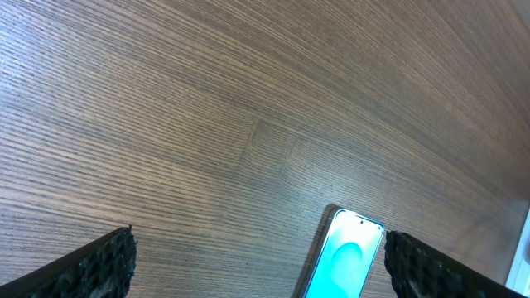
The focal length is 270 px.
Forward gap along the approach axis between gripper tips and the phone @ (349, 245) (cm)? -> 11.5 cm
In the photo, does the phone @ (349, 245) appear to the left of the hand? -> nope
